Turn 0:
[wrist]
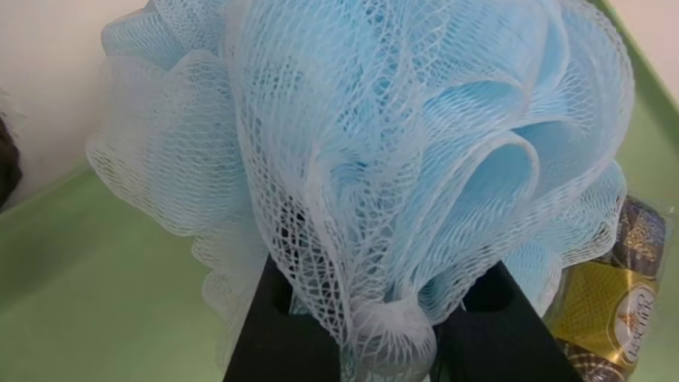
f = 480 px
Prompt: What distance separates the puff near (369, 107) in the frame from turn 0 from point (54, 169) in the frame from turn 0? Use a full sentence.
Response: Between the puff near (369, 107) in the frame from turn 0 and point (54, 169) in the frame from turn 0, the distance is 8.8 in.

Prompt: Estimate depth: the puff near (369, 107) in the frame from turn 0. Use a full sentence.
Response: From where the picture was taken, the puff near (369, 107) in the frame from turn 0 is about 4.1 in away.

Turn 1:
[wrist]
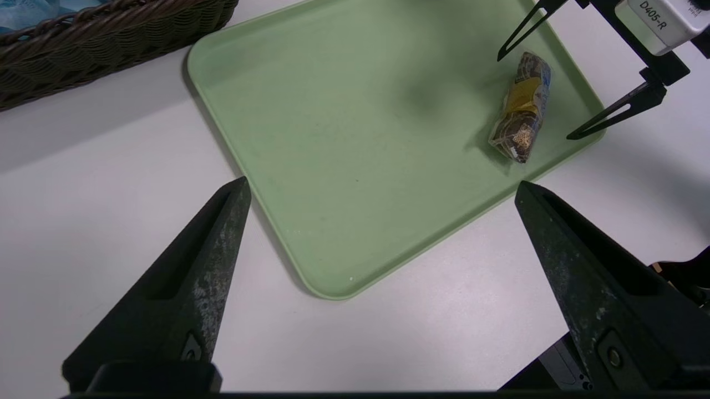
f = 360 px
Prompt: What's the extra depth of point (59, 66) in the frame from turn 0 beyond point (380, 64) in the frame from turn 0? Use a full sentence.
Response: Compared with point (380, 64) in the frame from turn 0, point (59, 66) in the frame from turn 0 is farther from the lens by 6.3 in.

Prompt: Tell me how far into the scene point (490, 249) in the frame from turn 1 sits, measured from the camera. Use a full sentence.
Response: Point (490, 249) in the frame from turn 1 is at a depth of 13.6 in.

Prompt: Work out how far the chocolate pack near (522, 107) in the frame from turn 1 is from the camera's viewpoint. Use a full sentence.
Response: The depth of the chocolate pack near (522, 107) in the frame from turn 1 is 13.6 in.

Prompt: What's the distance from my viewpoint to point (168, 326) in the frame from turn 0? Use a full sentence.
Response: Seen from the camera, point (168, 326) in the frame from turn 0 lies at a depth of 9.8 in.

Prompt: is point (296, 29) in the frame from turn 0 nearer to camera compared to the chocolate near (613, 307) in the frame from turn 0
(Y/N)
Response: Y

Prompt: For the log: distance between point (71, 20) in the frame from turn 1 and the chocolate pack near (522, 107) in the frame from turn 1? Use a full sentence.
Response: Taking depth into account, point (71, 20) in the frame from turn 1 and the chocolate pack near (522, 107) in the frame from turn 1 are 14.2 in apart.

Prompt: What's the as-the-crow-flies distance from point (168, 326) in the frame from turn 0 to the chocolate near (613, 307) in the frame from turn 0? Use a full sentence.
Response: As the crow flies, point (168, 326) in the frame from turn 0 to the chocolate near (613, 307) in the frame from turn 0 is 8.5 in.

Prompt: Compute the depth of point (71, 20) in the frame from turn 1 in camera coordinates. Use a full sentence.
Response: Looking through the camera, point (71, 20) in the frame from turn 1 is about 8.6 in away.

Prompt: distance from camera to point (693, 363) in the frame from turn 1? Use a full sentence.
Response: The camera depth at point (693, 363) in the frame from turn 1 is 2.4 in.

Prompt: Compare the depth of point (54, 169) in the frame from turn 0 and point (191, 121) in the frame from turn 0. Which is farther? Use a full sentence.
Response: Looking at point (54, 169) in the frame from turn 0 and point (191, 121) in the frame from turn 0, the one further back is point (54, 169) in the frame from turn 0.

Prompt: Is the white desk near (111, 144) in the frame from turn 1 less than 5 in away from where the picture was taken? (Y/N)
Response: N

